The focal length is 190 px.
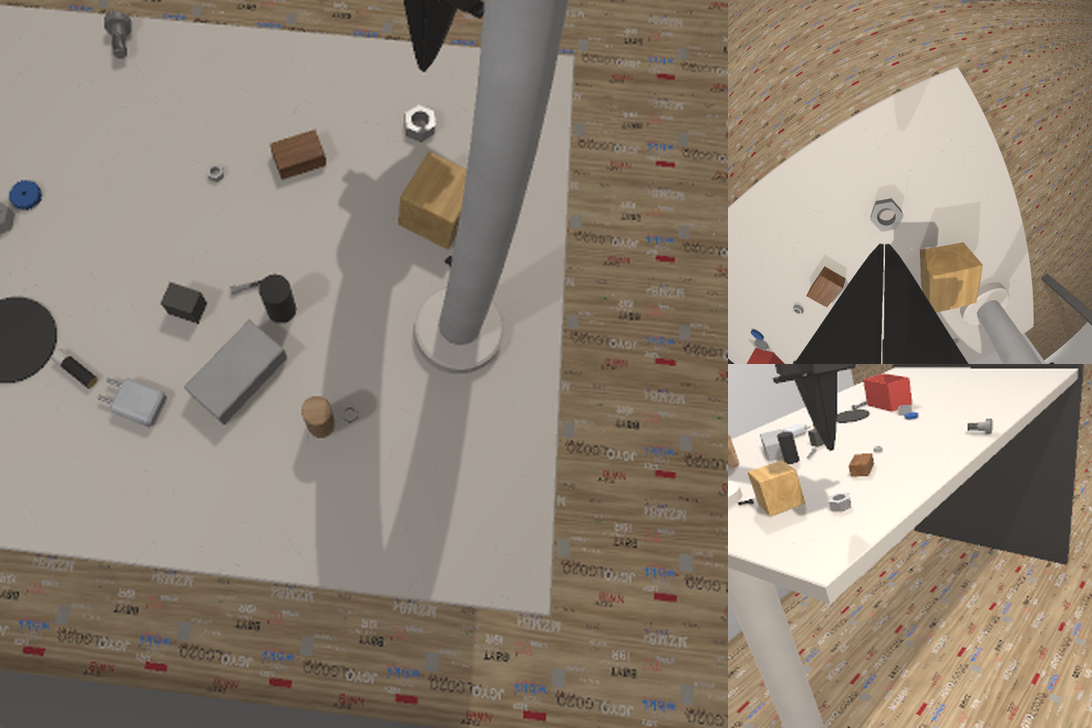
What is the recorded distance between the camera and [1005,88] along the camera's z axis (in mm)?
902

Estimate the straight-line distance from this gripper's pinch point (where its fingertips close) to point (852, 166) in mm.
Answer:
114

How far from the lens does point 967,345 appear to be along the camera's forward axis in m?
0.297

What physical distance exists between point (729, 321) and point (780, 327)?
0.193m

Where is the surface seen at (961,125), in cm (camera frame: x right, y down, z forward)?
(6.3, -6.8, 21.8)

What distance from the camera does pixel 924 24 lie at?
2.573 feet

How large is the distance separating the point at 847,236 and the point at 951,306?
0.155 metres

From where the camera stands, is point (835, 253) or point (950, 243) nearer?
point (835, 253)

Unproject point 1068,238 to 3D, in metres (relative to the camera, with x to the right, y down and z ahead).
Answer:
(1.372, 0.471, 1.177)

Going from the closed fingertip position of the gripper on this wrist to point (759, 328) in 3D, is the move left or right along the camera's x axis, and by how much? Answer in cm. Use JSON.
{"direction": "left", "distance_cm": 29.7}

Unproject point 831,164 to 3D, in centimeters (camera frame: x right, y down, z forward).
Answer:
(-9.0, -2.1, 20.3)

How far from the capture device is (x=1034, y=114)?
0.954 m

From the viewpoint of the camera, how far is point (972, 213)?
238 millimetres

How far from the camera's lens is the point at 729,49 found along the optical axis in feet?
1.939

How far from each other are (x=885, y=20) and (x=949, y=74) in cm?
93.4

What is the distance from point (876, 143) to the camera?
0.207 m

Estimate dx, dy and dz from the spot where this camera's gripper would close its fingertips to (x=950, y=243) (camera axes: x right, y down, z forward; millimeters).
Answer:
(73, 33, 113)

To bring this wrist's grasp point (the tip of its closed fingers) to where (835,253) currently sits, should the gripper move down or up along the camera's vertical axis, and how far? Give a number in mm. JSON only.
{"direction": "down", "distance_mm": 47}

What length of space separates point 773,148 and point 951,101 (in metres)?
0.936

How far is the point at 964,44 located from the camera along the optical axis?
833 millimetres

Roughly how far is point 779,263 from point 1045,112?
4.729ft

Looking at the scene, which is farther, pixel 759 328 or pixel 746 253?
pixel 759 328

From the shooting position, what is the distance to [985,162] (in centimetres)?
23.0

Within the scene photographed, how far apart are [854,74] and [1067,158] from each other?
4.876 ft
